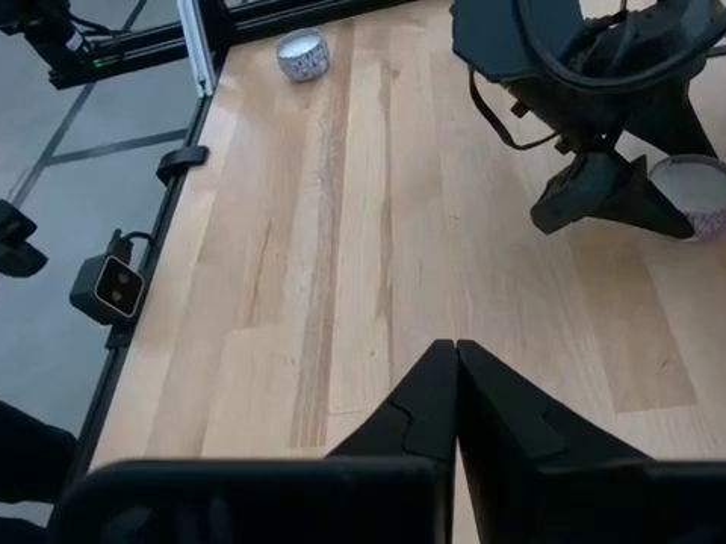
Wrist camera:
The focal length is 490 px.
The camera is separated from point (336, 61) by 23.9 inches.
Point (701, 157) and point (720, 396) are 6.6 inches apart.
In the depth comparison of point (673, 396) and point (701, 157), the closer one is point (673, 396).
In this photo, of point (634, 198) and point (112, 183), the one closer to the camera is point (634, 198).
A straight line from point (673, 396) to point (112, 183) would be 90.3 inches long.
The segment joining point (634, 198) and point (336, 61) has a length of 16.8 inches.
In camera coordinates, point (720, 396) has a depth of 10.6 inches.
